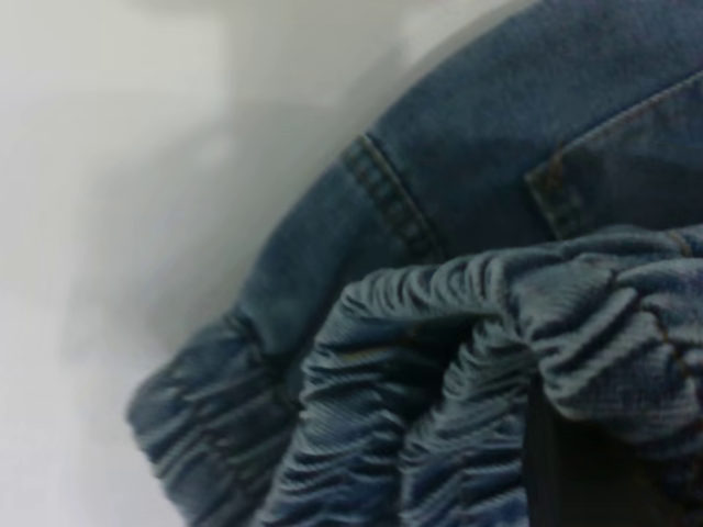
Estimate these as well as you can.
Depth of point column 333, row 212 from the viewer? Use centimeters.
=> 18.2 cm from the camera.
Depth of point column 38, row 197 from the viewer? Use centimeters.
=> 18.6 cm from the camera.
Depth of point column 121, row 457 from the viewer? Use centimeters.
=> 21.3 cm from the camera.
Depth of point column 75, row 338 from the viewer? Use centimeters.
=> 19.9 cm from the camera.
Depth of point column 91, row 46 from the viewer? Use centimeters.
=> 17.7 cm from the camera.
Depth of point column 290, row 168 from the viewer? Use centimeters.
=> 19.2 cm from the camera.
